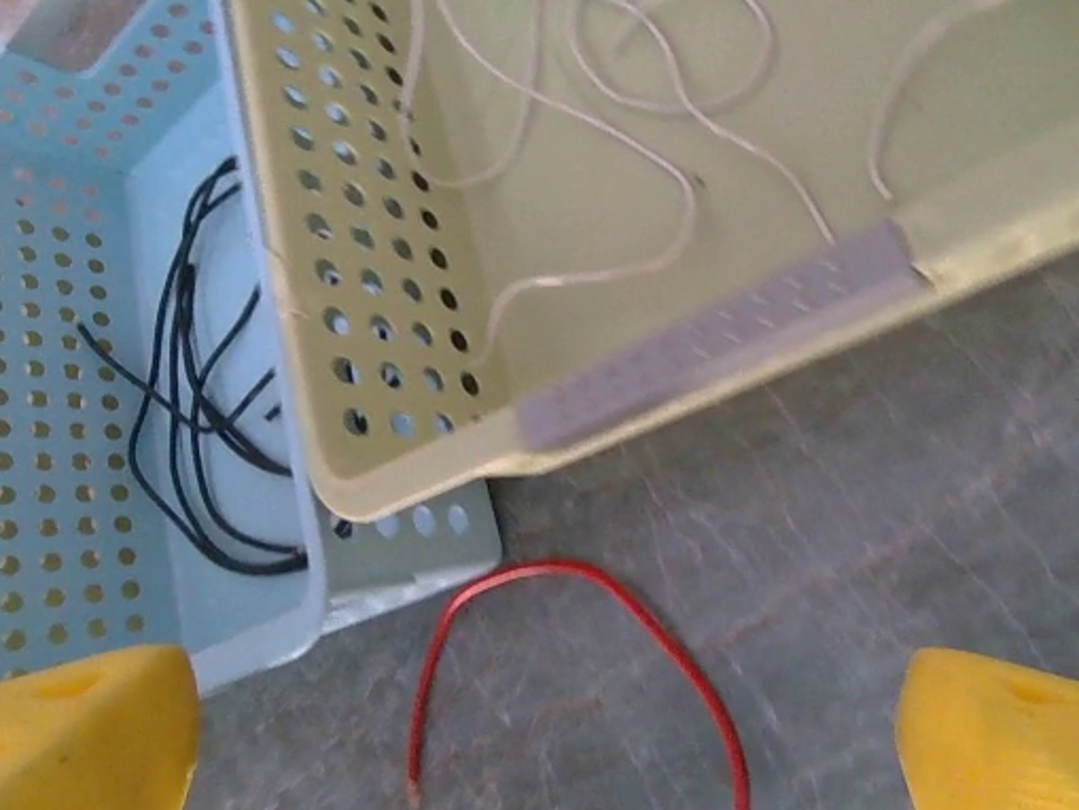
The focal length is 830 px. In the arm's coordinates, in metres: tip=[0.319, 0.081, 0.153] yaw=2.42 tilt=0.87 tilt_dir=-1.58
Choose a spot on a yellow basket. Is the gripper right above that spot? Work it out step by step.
Yellow basket: pixel (1039, 143)
Spot straight below the gripper: (895, 591)
Error right in the picture ≈ 0.048 m
Error up in the picture ≈ 0.070 m
Picture right, in the arm's axes = (cos(yaw), sin(yaw)) = (cos(2.42), sin(2.42)) = (-0.751, 0.661)
Picture up, in the arm's axes = (-sin(yaw), cos(yaw)) = (-0.661, -0.751)
Move = error right × picture right + error up × picture up = 0.048 × (-0.751, 0.661) + 0.070 × (-0.661, -0.751) = (-0.082, -0.021) m
Target = tip + move = (0.319, 0.081) + (-0.082, -0.021) = (0.237, 0.060) m
Distance to move = √((-0.082)² + (-0.021)²) = 0.085 m
Lined up (within 0.02 m)? 0.085 ≥ 0.02, so no
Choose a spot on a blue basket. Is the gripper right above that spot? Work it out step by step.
Blue basket: pixel (83, 143)
Spot straight below the gripper: (895, 591)
Error right in the picture ≈ -0.362 m
Error up in the picture ≈ 0.201 m
Picture right, in the arm's axes = (cos(yaw), sin(yaw)) = (cos(2.42), sin(2.42)) = (-0.751, 0.661)
Picture up, in the arm's axes = (-sin(yaw), cos(yaw)) = (-0.661, -0.751)
Move = error right × picture right + error up × picture up = -0.362 × (-0.751, 0.661) + 0.201 × (-0.661, -0.751) = (0.139, -0.390) m
Target = tip + move = (0.319, 0.081) + (0.139, -0.390) = (0.458, -0.309) m
Distance to move = √(0.139² + (-0.390)²) = 0.414 m
Lined up (within 0.02 m)? 0.414 ≥ 0.02, so no
